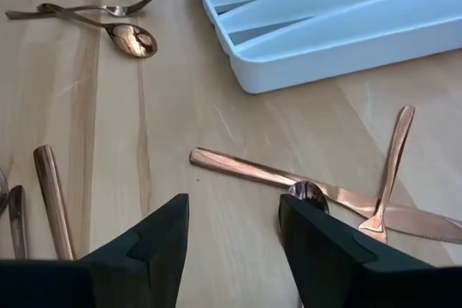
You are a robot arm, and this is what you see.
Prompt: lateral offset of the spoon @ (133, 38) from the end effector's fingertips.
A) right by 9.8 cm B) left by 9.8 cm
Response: B

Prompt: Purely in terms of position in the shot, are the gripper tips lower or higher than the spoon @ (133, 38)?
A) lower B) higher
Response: A

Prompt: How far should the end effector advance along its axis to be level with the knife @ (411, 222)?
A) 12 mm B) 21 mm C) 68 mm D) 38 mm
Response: C

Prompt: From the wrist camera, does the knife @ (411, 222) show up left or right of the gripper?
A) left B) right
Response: B

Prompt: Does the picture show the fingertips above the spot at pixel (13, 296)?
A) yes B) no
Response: A

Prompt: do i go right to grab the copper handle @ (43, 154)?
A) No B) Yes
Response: A

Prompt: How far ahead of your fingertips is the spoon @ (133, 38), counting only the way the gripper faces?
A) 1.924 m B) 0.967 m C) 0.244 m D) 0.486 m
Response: C

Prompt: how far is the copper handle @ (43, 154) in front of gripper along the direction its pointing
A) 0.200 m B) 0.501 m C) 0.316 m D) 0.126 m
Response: D

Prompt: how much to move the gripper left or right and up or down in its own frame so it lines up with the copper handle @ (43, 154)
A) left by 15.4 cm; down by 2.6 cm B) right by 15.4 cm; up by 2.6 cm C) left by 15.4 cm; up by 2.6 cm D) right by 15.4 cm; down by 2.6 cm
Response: A

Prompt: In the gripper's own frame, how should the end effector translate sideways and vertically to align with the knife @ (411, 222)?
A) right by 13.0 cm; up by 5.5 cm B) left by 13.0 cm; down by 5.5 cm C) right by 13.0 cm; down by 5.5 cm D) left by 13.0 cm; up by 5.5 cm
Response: C

